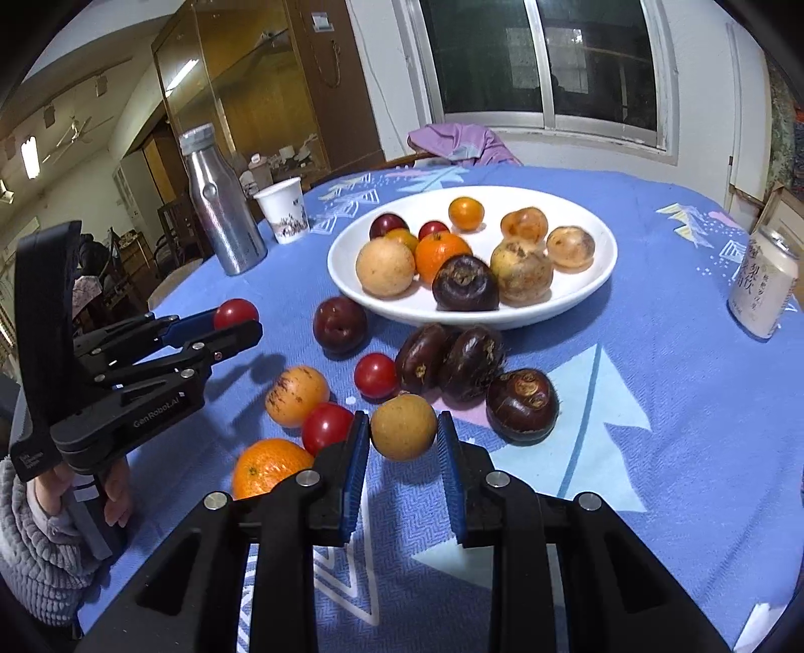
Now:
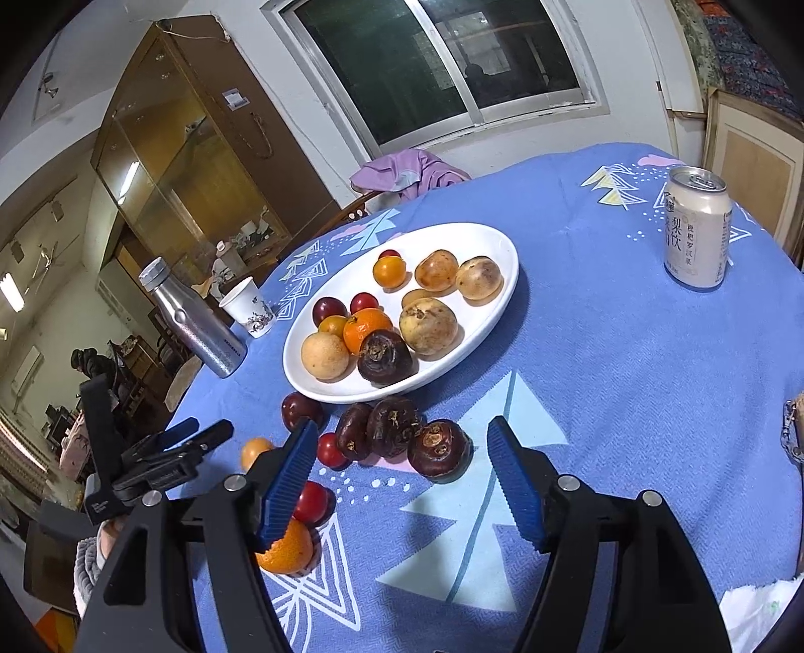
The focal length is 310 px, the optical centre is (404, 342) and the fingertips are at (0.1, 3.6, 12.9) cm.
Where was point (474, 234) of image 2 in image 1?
[568, 207]
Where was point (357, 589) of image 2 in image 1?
[380, 567]
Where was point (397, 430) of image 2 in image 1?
[486, 366]
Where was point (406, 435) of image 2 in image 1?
[489, 377]
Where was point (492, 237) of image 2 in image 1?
[587, 215]
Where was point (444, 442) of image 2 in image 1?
[540, 394]
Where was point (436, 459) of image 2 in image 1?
[530, 412]
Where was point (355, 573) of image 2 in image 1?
[380, 544]
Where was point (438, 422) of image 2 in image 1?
[530, 371]
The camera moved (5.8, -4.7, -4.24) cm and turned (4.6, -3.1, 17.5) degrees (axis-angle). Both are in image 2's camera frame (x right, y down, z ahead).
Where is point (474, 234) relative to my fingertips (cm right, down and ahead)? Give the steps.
Same point in image 1: (568, 207)
Lens distortion: too large to triangulate
Depth ~ 32.3 cm
Right of the camera ~ 7.8 cm
Down from the camera ~ -11.9 cm
Offset = (right, down, depth) - fingertips = (7.8, -11.9, 32.3) - (0.1, 3.6, 12.9) = (7.7, -15.5, 19.4) cm
Is that point where the fingertips would close? no
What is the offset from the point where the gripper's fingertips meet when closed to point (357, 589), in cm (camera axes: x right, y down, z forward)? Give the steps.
Same point in image 1: (380, 567)
Lens distortion: too large to triangulate
Depth ~ 14.9 cm
Right of the camera ~ -3.0 cm
Down from the camera ~ 15.8 cm
Offset = (right, down, depth) - fingertips = (-3.0, 15.8, 14.9) - (0.1, 3.6, 12.9) = (-3.1, 12.2, 2.0) cm
Is that point where the fingertips would close? no
